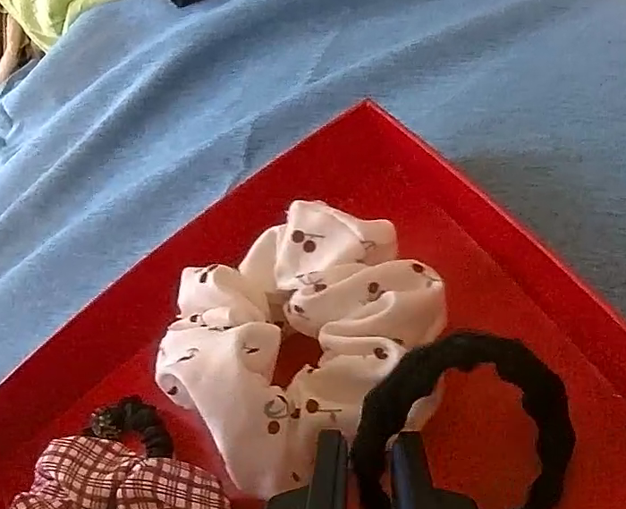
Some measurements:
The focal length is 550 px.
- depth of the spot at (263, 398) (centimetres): 12.9
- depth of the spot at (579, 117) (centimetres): 19.4
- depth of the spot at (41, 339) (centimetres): 26.6
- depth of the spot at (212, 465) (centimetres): 16.9
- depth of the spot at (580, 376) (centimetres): 13.3
